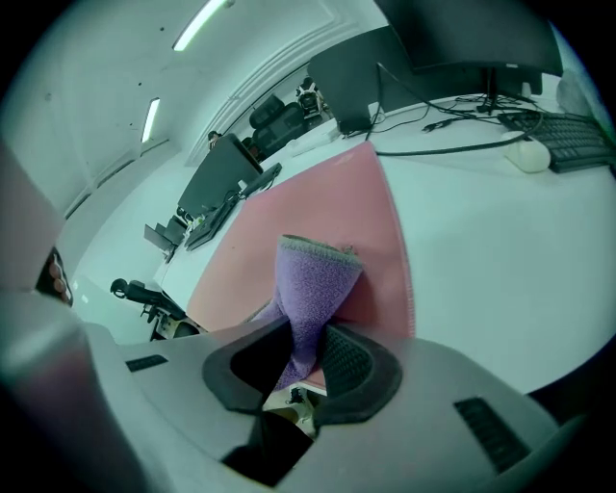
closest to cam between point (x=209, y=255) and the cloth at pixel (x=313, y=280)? It looks like the cloth at pixel (x=313, y=280) is nearer.
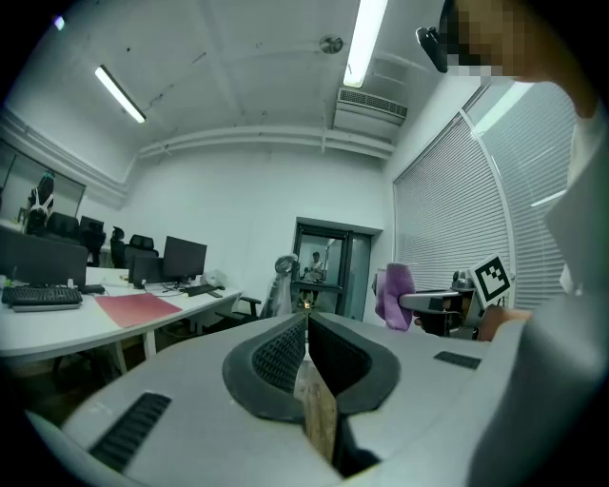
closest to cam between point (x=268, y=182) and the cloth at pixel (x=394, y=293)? It looks like the cloth at pixel (x=394, y=293) is nearer.
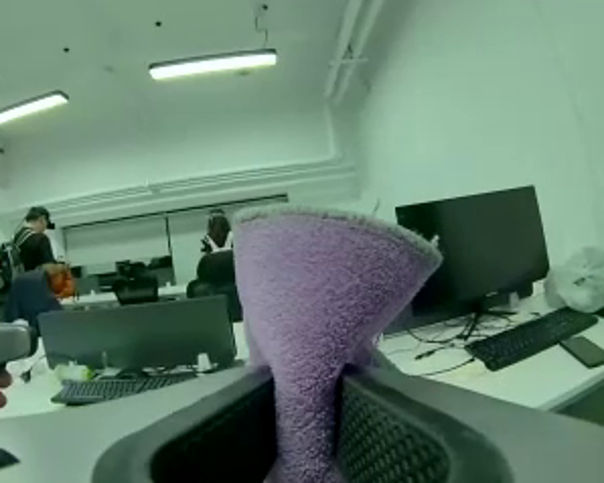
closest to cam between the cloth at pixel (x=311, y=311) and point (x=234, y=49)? It looks like the cloth at pixel (x=311, y=311) is nearer.
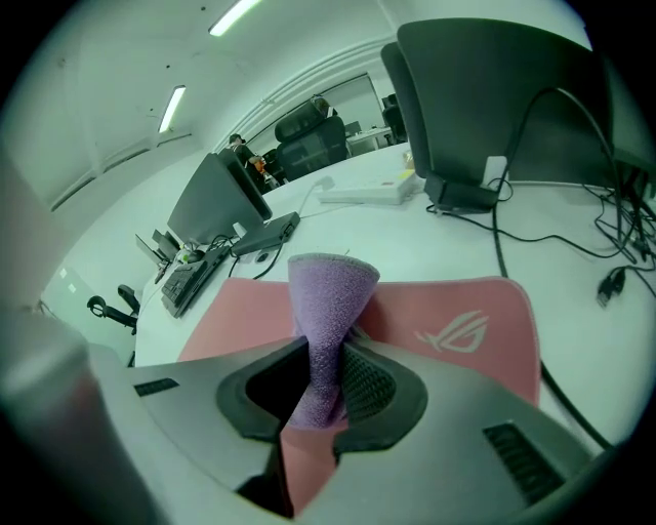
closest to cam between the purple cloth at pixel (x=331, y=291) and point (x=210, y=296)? It looks like the purple cloth at pixel (x=331, y=291) is nearer.
